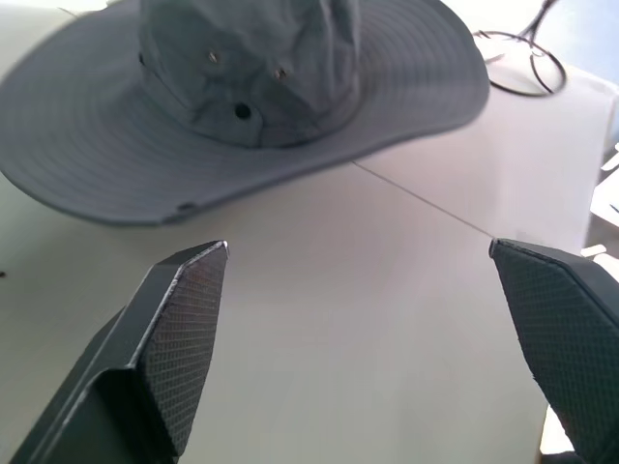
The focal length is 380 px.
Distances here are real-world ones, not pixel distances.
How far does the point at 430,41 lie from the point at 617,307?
0.246 metres

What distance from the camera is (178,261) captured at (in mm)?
80

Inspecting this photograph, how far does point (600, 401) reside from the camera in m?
0.063

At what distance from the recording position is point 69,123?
0.211 metres

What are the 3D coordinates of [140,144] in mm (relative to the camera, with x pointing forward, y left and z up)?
(211, 91, 49)

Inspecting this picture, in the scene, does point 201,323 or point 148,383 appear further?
point 201,323

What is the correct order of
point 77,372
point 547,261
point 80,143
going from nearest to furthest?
1. point 77,372
2. point 547,261
3. point 80,143

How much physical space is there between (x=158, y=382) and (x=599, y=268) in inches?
3.25

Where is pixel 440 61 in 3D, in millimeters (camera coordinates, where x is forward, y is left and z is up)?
(250, -90, 113)

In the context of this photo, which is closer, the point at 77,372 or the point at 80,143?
the point at 77,372

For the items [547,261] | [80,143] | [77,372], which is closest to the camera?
[77,372]

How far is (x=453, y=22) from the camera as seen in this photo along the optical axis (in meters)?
0.264

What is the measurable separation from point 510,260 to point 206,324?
0.074m

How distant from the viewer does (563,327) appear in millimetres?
72

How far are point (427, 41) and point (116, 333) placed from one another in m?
0.274

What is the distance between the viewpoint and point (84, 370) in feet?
0.183

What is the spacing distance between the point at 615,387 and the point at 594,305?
13mm

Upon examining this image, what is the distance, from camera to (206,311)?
0.084 meters

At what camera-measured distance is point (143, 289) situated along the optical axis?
70mm

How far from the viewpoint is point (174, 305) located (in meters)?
0.068

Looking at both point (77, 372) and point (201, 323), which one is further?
point (201, 323)

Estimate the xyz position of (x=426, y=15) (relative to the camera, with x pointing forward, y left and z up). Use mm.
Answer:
(271, -87, 155)

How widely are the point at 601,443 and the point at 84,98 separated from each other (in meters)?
0.268
